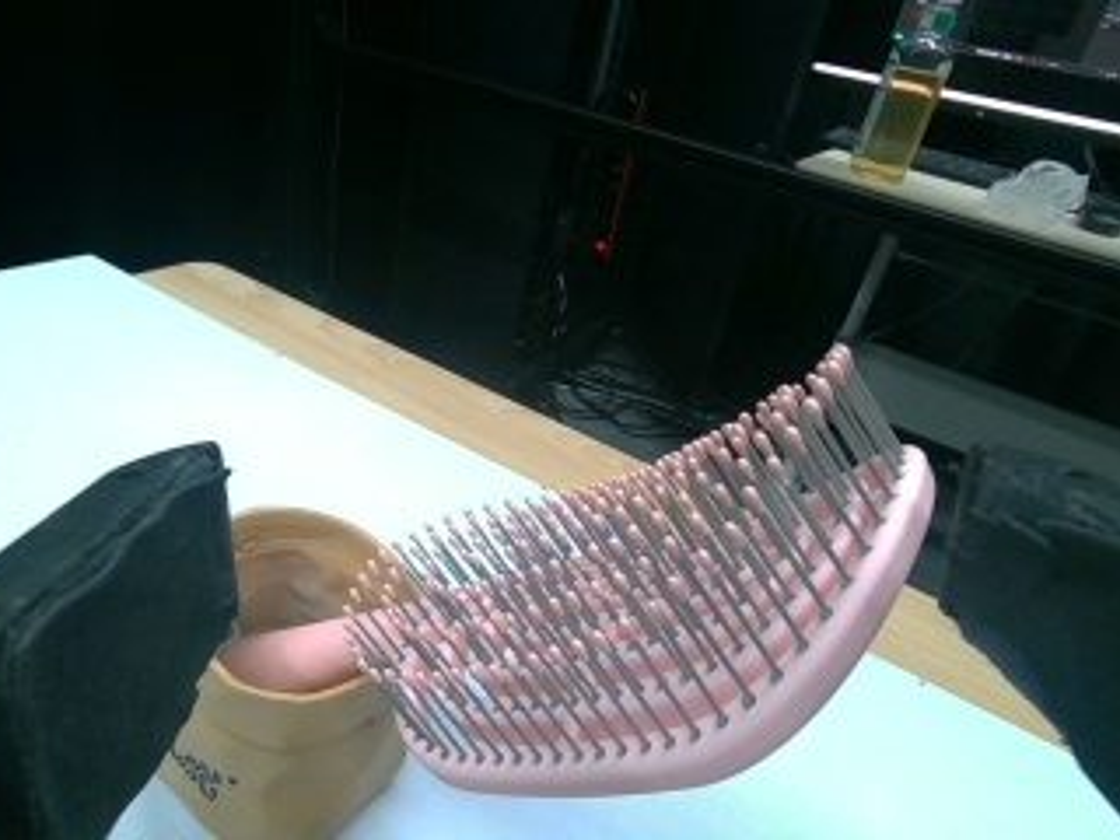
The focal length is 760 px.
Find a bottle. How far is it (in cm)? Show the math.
Location: (918, 61)
Edge pixels: (884, 84), (937, 103)
Size in the image = √((937 - 884)² + (103 - 84)²) = 56 px
Physical size ≈ 7.4 cm
Distance = focal length × physical size / size in the image = 760 × 7.4 / 56 = 100.4 cm
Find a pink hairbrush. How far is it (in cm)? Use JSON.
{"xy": [656, 645], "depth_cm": 10.4}
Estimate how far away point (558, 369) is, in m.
1.89
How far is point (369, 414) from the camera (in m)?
0.45
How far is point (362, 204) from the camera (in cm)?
143.4
